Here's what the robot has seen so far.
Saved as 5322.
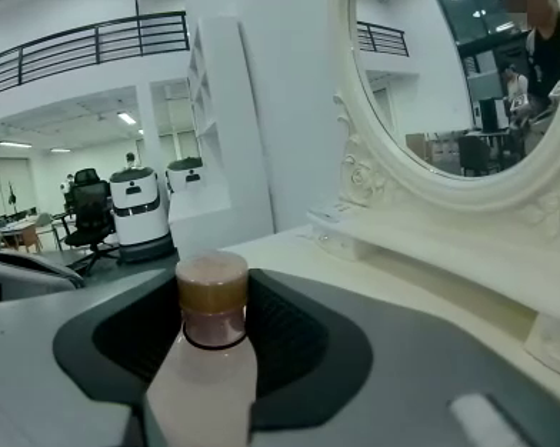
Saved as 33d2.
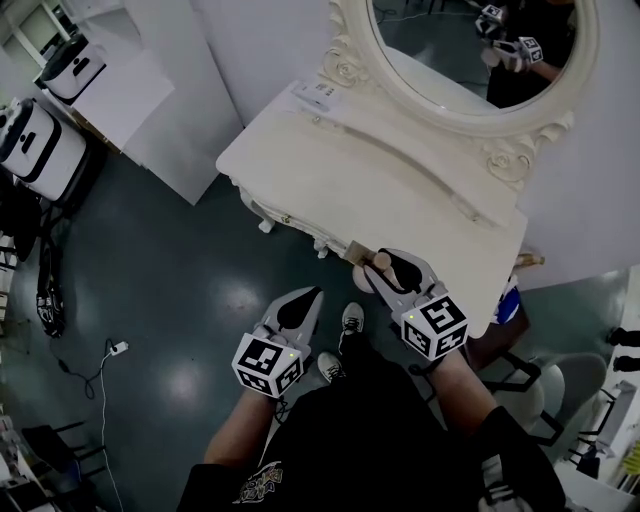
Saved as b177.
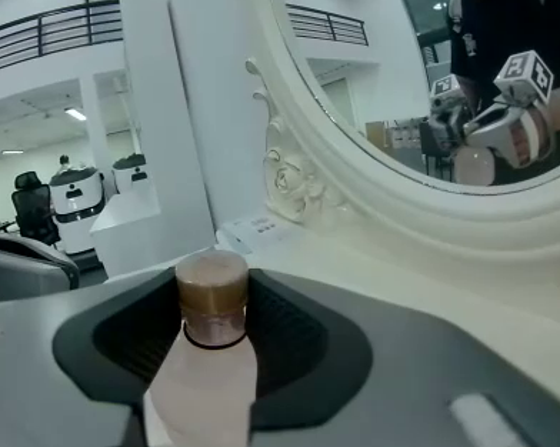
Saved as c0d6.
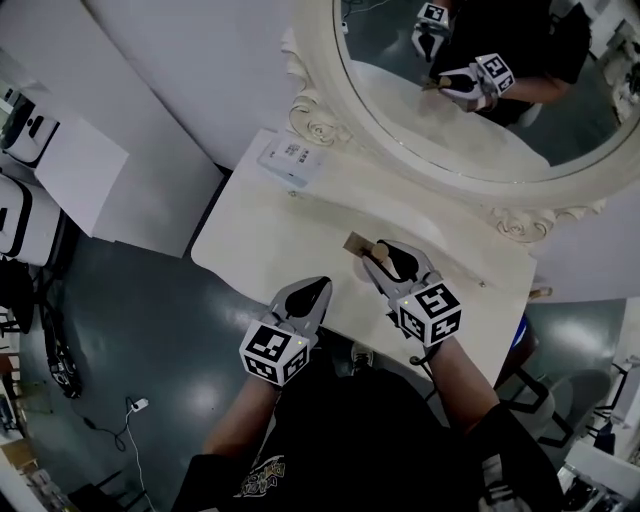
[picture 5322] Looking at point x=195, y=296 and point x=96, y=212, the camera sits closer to point x=195, y=296.
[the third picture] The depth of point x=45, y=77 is 1.7 meters.
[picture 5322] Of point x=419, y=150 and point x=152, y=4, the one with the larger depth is point x=152, y=4.
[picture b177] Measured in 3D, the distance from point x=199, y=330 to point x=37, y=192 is 4.1 meters.
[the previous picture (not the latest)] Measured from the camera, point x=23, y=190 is 1.9 meters away.
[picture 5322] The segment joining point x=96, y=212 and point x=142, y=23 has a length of 4.1 meters.
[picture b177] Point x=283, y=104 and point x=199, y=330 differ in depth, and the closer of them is point x=199, y=330.
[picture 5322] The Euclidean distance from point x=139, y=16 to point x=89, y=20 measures 1.2 meters.
